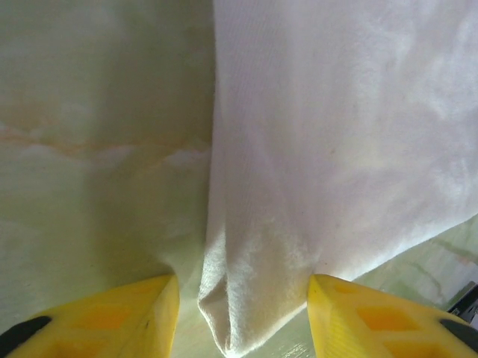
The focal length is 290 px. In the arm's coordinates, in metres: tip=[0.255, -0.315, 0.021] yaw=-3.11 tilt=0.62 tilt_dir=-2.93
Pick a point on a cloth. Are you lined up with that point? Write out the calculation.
Cloth: pixel (346, 133)
Where the gripper would land if lowered straight down: (242, 270)
Offset right in the image: about 0.040 m
Offset up in the image: about 0.041 m
Image right, in the arm's axes = (cos(yaw), sin(yaw)) = (cos(-3.11), sin(-3.11)) = (-1.000, -0.032)
Image up, in the arm's axes = (-sin(yaw), cos(yaw)) = (0.032, -1.000)
Move = offset right * image right + offset up * image up = 0.040 * (-1.000, -0.032) + 0.041 * (0.032, -1.000) = (-0.039, -0.042) m
New position = tip + move = (0.255, -0.315) + (-0.039, -0.042) = (0.216, -0.357) m
Length of the move = sqrt((-0.039)^2 + (-0.042)^2) = 0.057 m
Lined up (within 0.02 m)? 0.057 >= 0.02, so no
